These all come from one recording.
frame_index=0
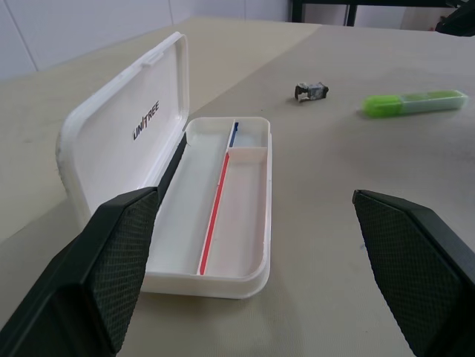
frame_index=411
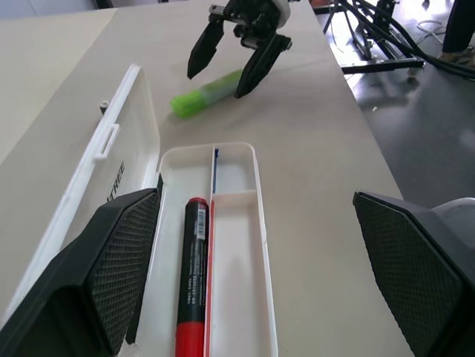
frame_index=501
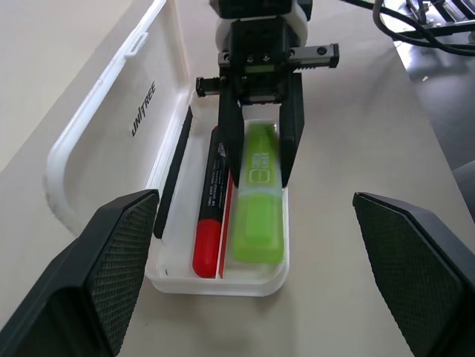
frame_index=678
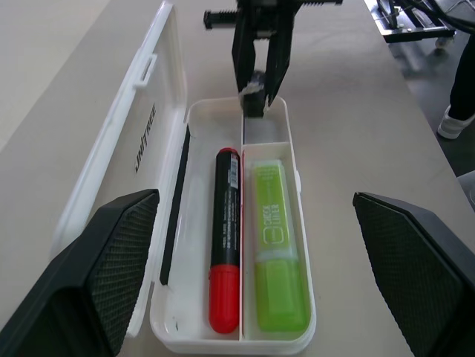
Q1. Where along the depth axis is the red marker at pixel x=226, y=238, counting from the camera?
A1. 17.6 cm

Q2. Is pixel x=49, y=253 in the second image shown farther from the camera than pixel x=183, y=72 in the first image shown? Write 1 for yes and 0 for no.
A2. 0

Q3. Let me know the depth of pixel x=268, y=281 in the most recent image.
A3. 15.9 cm

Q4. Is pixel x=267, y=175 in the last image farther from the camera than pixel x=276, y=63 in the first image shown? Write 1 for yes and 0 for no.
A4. 0

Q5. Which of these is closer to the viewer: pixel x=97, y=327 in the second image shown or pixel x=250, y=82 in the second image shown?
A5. Pixel x=97, y=327 in the second image shown

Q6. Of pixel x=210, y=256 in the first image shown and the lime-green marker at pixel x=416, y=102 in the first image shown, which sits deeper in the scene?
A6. The lime-green marker at pixel x=416, y=102 in the first image shown

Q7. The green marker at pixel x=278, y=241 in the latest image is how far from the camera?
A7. 17.3 cm

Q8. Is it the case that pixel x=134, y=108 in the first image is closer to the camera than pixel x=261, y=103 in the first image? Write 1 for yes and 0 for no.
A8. 1

